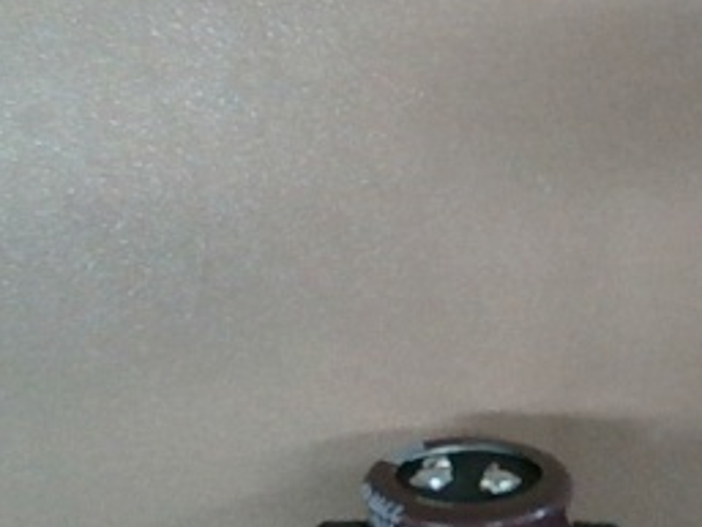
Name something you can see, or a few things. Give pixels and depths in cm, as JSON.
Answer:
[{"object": "dark brown capacitor", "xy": [462, 517], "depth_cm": 14.3}]

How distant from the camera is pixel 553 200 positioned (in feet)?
0.564

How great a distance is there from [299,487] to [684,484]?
6.6 centimetres

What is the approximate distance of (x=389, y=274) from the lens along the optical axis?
0.588 ft

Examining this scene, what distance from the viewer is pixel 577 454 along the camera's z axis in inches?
7.01

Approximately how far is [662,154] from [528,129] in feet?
0.073

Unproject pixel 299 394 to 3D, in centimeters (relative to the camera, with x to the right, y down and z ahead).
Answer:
(-0.8, 2.2, 18.6)

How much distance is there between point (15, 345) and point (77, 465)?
24 mm

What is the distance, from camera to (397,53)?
17.3 centimetres

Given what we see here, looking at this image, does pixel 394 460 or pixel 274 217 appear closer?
pixel 394 460

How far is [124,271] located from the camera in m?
0.188

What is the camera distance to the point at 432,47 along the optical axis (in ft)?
0.563

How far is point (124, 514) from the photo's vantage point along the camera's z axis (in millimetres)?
196

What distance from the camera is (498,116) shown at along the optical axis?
17.1 cm

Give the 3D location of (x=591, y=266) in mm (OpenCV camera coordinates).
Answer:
(40, 0, 172)

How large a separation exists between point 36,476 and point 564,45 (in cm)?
11.8

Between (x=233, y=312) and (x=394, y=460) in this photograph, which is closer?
(x=394, y=460)
